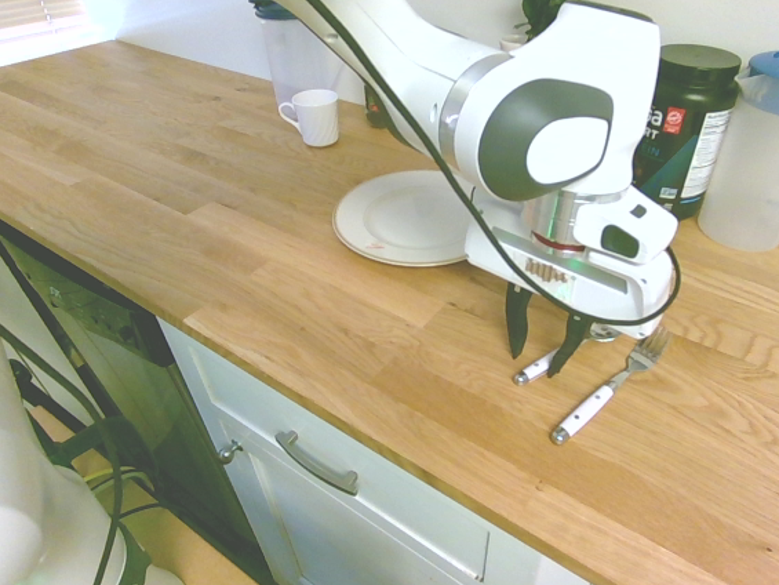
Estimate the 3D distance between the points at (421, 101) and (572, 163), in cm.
11.7
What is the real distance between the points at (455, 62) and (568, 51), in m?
0.08
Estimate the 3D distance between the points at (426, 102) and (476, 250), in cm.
19.5
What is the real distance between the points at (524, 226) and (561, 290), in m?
0.07
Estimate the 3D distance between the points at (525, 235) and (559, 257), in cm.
3.6
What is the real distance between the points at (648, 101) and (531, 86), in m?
0.12
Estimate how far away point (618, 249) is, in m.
0.43
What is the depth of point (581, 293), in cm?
48.5
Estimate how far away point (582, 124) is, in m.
0.35
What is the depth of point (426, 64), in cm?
39.3
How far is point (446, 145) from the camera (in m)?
0.38
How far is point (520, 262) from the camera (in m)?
0.52
